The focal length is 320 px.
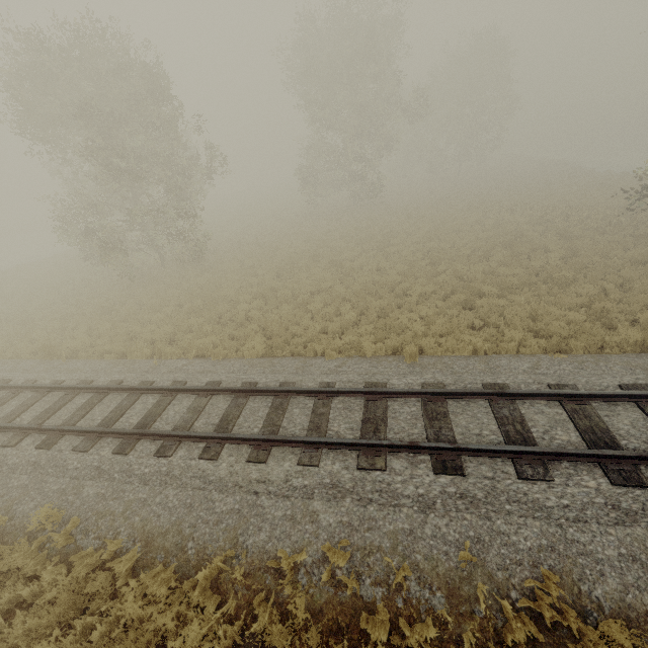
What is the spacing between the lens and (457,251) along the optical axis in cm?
1739

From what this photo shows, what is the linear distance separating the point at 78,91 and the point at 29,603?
1905 centimetres

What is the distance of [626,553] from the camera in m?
4.58

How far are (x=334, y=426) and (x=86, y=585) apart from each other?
483 cm

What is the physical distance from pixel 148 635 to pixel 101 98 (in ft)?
69.5

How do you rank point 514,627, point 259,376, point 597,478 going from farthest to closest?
point 259,376
point 597,478
point 514,627

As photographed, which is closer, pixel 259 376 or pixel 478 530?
pixel 478 530

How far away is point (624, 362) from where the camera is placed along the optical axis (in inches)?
312

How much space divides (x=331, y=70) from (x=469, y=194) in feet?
51.5

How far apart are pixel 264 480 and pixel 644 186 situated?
1985cm

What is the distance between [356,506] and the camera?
566 cm

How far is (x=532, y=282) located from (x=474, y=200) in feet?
57.2

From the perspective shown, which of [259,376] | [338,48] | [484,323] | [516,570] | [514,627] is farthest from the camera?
[338,48]

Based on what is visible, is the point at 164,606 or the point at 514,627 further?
the point at 164,606

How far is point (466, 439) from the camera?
639 cm

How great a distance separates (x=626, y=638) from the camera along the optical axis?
405 centimetres

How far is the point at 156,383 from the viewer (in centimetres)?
947

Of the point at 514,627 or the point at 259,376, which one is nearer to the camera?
the point at 514,627

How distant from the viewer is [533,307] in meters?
10.9

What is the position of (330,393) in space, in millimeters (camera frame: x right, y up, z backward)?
(161, -1701, -7945)

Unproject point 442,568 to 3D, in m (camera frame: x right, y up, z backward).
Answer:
(1.74, -3.58, -4.74)

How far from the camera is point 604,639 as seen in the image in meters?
3.95
